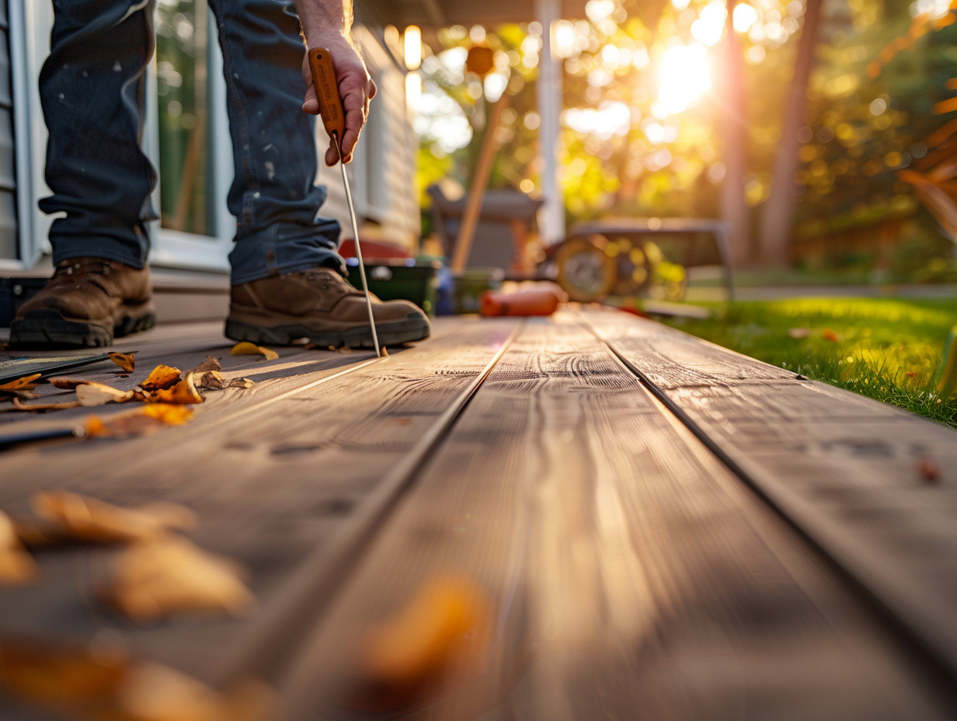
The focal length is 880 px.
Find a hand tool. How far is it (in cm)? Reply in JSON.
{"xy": [335, 131], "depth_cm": 115.0}
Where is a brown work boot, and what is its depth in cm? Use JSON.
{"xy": [318, 312], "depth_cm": 132.1}
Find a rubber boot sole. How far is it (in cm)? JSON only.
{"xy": [335, 336], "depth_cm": 129.3}
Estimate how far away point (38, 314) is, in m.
1.239
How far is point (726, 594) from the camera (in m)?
0.535
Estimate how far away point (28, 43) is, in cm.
178.4
